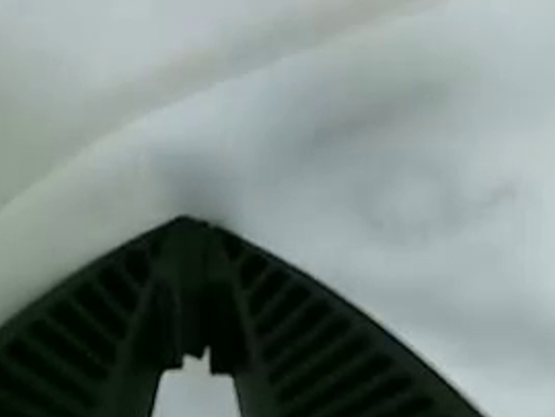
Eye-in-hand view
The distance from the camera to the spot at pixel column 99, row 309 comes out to 0.109 m.
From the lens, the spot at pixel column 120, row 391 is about 0.098 m away.
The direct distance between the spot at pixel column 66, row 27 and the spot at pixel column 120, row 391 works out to 0.041 m.
